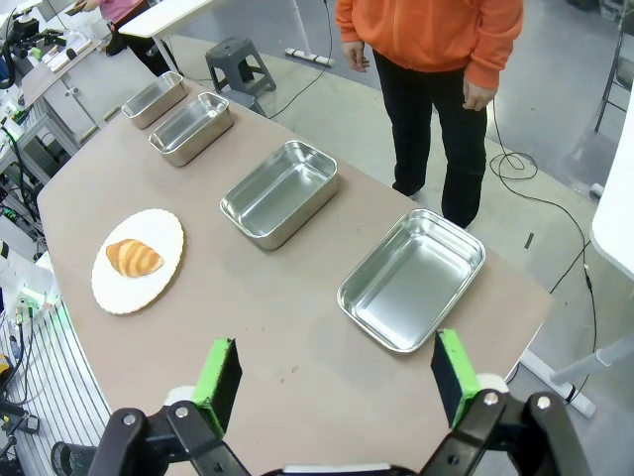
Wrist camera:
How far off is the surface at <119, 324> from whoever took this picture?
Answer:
Close to 563 mm.
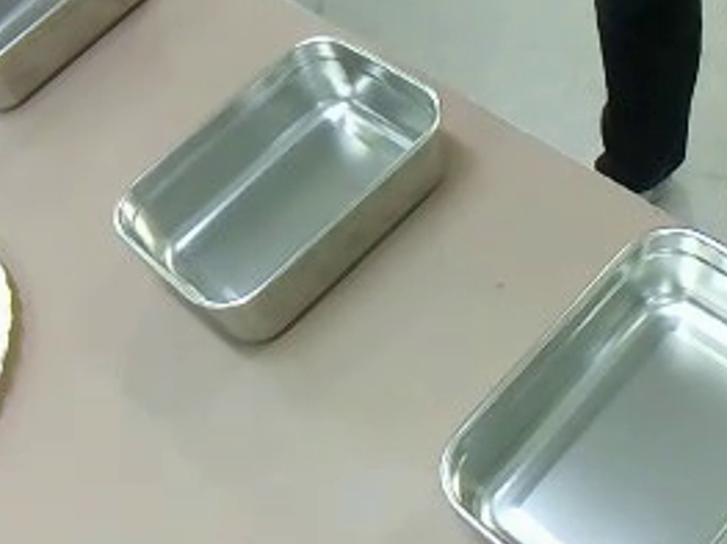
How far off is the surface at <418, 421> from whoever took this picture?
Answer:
Close to 518 mm.
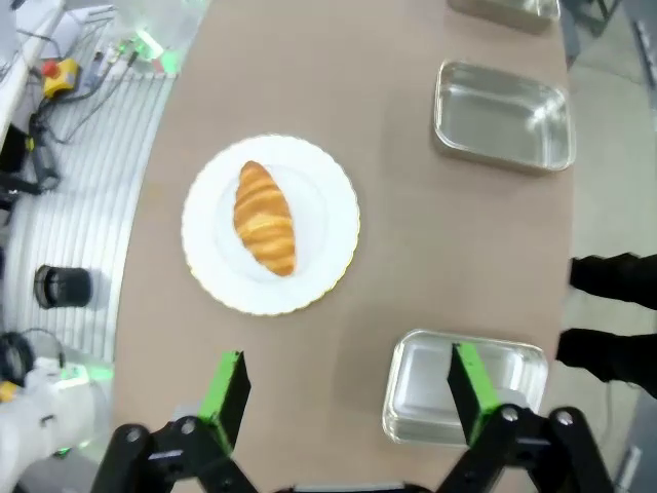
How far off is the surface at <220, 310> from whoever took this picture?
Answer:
Close to 453 mm.
